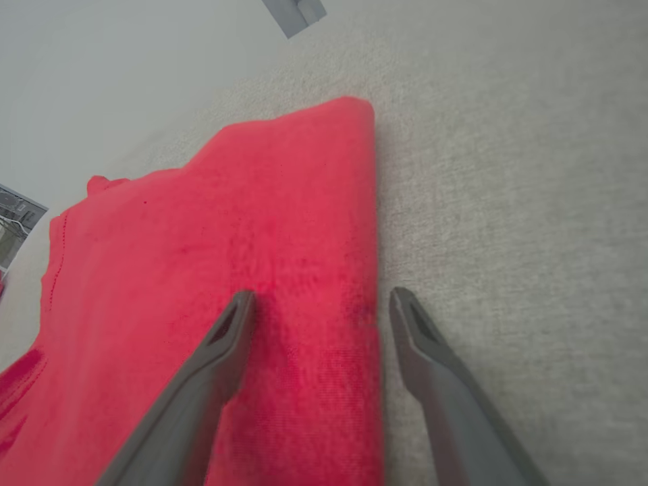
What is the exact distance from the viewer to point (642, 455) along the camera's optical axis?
68mm

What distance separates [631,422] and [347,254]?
0.257ft

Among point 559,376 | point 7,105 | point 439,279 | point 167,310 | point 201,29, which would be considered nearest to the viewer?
point 559,376

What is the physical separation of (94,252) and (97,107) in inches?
27.43

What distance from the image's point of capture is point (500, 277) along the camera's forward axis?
0.333 feet

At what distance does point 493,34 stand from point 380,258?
0.136 m

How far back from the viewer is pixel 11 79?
0.646m

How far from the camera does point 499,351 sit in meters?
0.092

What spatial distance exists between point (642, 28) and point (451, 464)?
172mm

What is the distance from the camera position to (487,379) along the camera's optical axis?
90 millimetres

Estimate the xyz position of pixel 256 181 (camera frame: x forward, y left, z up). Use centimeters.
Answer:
(14.4, 2.9, 2.6)

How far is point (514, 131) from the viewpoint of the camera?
0.128 meters

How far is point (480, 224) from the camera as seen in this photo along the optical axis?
0.114 m

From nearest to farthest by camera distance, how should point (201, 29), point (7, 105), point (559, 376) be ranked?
1. point (559, 376)
2. point (201, 29)
3. point (7, 105)

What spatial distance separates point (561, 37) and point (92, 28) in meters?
0.706

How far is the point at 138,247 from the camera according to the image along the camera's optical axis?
0.531 ft

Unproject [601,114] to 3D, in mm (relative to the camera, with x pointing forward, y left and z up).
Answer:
(114, -96, 44)

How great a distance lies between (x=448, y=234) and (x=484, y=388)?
51mm

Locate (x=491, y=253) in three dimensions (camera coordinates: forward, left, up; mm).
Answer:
(107, -53, -3)

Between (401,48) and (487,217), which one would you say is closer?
(487,217)

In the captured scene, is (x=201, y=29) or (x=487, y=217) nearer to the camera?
(x=487, y=217)

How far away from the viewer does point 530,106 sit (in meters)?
0.130

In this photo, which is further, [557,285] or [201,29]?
[201,29]
